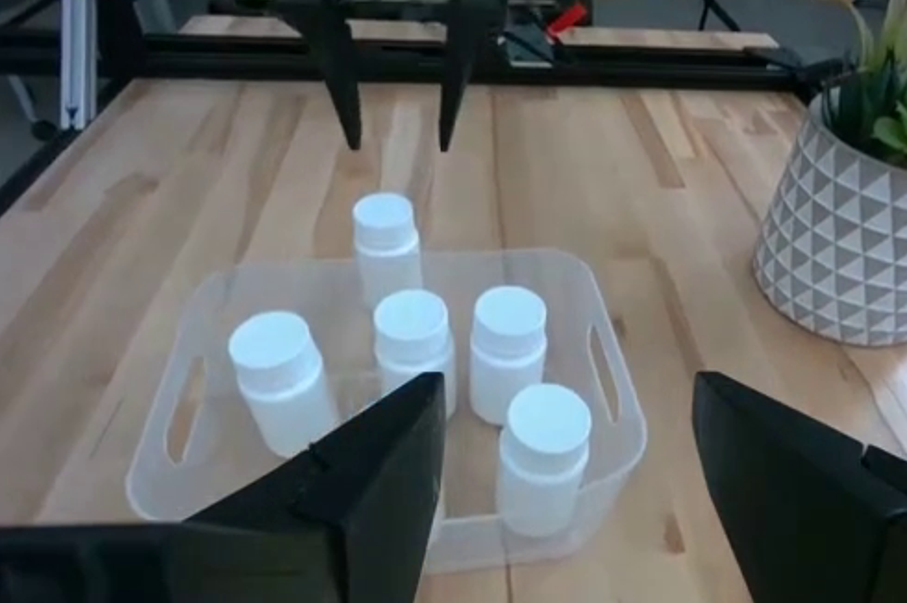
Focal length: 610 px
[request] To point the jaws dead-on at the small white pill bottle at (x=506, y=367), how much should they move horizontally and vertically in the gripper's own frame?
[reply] Move the gripper 21 millimetres left and 78 millimetres down.
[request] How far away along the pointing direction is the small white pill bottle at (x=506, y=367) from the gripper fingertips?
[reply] Close to 170 millimetres.
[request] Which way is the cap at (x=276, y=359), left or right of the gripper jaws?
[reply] My answer: left.
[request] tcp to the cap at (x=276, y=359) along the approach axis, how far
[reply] 148 millimetres or so.
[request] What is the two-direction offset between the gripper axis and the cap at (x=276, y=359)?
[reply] The in-plane displacement from the gripper axis to the cap at (x=276, y=359) amounts to 123 millimetres left and 64 millimetres down.
